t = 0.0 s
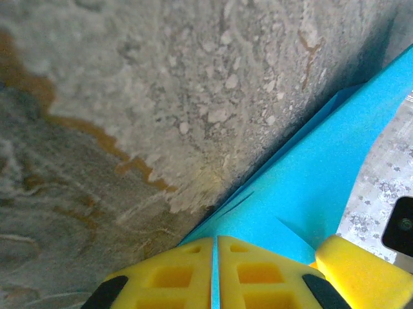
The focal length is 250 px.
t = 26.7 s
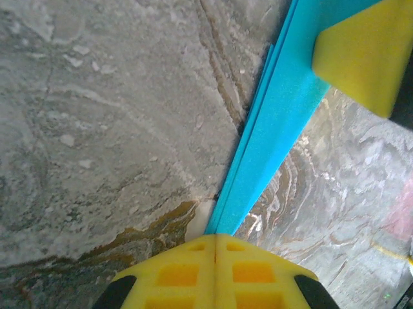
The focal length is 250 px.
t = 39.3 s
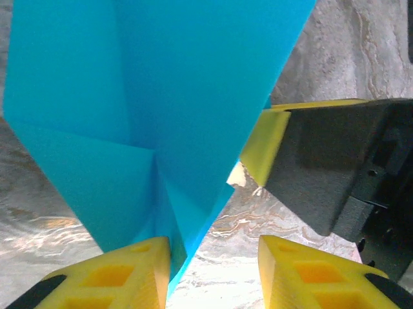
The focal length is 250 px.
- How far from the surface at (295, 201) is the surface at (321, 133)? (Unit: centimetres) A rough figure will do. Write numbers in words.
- three centimetres
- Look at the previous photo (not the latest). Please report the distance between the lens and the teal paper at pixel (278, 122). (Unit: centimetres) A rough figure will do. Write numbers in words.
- ten centimetres
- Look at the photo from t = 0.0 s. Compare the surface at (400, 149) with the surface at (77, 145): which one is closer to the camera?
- the surface at (77, 145)
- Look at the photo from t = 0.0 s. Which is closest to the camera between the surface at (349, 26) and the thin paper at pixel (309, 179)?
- the surface at (349, 26)
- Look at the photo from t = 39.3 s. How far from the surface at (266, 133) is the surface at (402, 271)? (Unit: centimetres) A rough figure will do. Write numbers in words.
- seven centimetres
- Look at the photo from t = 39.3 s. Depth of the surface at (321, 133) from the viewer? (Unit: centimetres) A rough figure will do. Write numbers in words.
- ten centimetres
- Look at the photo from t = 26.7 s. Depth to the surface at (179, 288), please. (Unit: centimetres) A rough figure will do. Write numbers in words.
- six centimetres
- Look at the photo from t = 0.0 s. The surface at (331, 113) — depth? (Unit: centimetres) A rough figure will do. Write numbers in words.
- ten centimetres
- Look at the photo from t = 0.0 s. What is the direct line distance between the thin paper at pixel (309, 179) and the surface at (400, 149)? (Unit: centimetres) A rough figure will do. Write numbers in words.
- seventy centimetres
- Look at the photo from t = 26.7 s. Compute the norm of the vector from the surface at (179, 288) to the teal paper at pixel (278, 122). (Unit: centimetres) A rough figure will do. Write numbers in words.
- seven centimetres
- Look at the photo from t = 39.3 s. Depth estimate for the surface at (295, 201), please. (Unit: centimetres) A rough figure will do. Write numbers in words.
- eleven centimetres
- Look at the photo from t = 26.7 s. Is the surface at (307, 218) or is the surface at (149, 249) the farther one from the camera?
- the surface at (307, 218)
